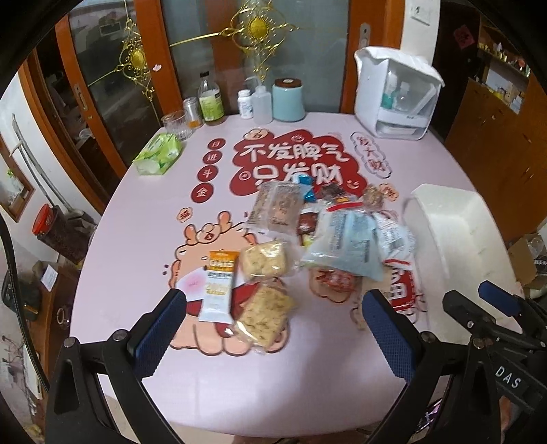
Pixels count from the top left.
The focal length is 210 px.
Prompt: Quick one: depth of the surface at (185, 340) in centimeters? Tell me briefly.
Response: 28.5 cm from the camera.

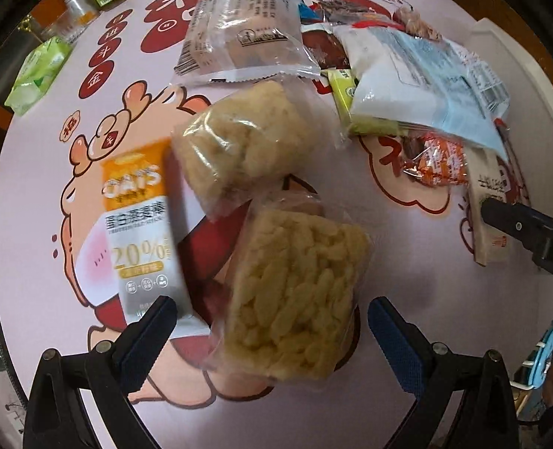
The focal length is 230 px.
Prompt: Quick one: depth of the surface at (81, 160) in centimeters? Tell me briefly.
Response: 14.2 cm from the camera.

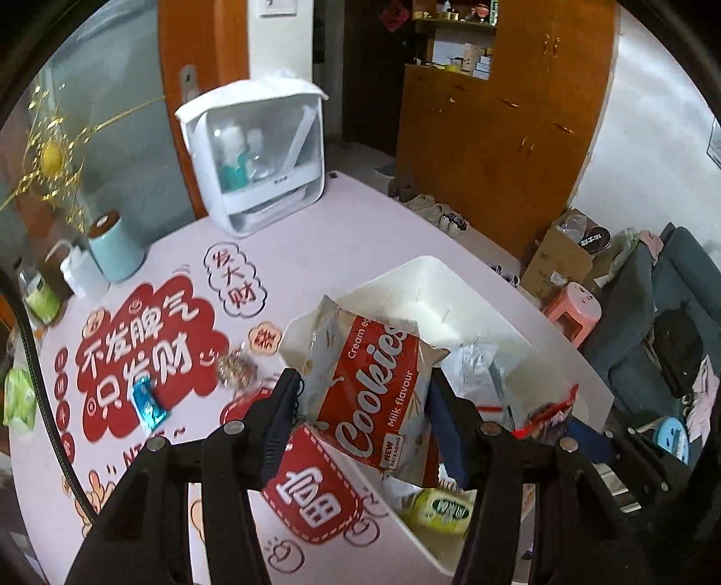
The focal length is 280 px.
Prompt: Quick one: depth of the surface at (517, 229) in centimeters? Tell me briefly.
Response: 154.4 cm from the camera.

